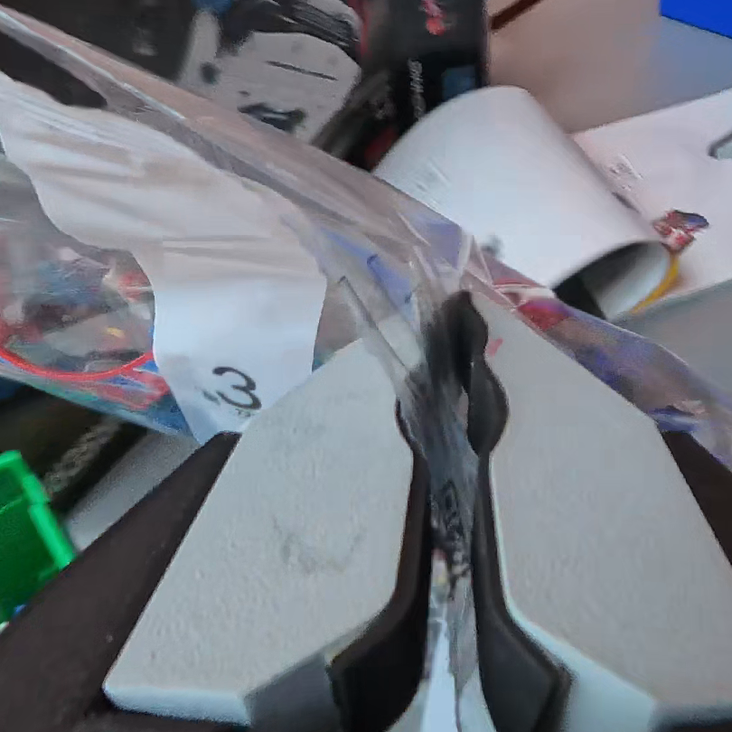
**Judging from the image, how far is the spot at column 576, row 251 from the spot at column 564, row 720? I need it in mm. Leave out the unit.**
376

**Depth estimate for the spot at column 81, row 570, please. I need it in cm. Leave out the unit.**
8.1

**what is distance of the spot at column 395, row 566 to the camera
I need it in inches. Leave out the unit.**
3.0

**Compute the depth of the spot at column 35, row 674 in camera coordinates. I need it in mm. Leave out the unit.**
71

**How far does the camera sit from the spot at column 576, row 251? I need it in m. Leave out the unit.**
0.414

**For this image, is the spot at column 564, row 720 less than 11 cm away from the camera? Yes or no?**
Yes

